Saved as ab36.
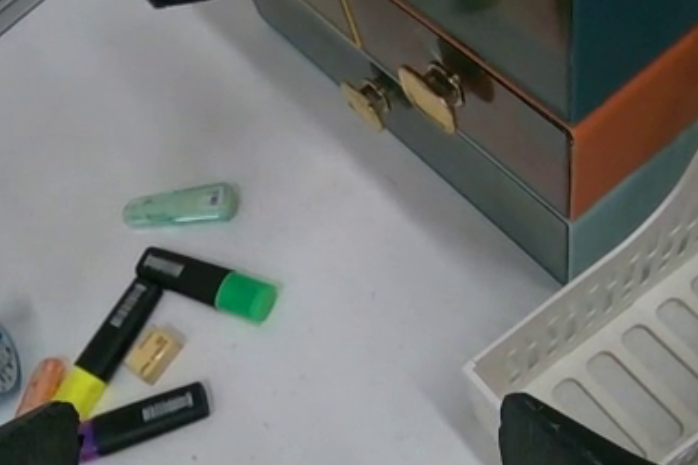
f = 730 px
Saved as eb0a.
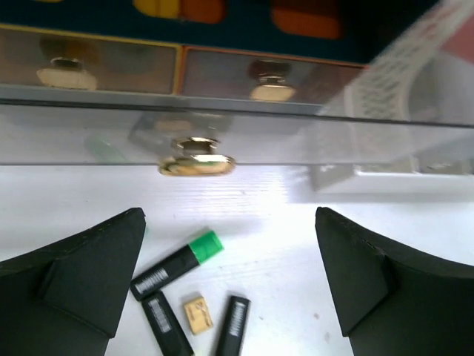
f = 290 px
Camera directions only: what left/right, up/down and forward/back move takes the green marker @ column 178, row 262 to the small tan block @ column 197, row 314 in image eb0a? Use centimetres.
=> right by 2.1 centimeters, down by 5.3 centimeters and back by 0.5 centimeters
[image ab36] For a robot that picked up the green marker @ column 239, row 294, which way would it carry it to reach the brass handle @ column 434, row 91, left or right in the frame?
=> right
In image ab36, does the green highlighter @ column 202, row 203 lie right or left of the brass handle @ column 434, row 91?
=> left
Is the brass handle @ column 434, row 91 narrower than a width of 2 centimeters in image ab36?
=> no
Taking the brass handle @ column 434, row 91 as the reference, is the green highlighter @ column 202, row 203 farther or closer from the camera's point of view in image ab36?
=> farther
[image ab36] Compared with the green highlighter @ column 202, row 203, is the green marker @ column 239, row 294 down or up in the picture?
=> down
